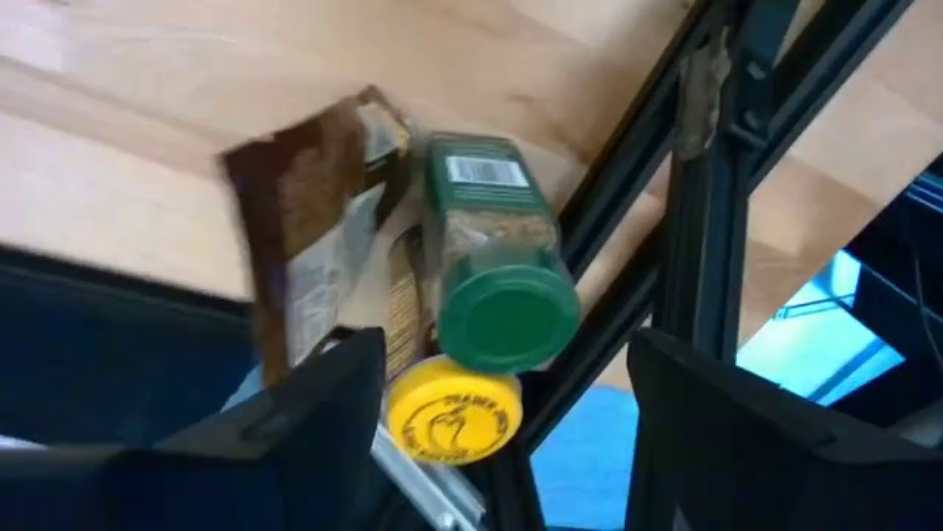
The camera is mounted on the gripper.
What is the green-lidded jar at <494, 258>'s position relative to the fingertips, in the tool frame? left by 0.3 centimeters; up by 0.6 centimeters; forward by 3.9 centimeters
